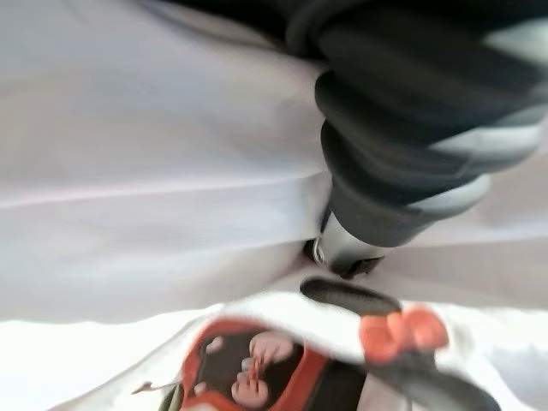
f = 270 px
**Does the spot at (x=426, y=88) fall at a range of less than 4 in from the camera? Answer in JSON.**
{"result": true}

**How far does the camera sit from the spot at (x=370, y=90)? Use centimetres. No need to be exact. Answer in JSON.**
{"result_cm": 6}

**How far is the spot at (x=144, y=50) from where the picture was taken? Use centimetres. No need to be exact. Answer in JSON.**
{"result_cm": 8}

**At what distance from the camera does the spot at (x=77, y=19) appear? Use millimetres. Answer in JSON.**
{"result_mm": 66}

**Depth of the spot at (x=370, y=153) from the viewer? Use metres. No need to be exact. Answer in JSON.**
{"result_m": 0.07}

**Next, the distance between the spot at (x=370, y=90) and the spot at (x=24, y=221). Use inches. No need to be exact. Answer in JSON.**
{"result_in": 5}

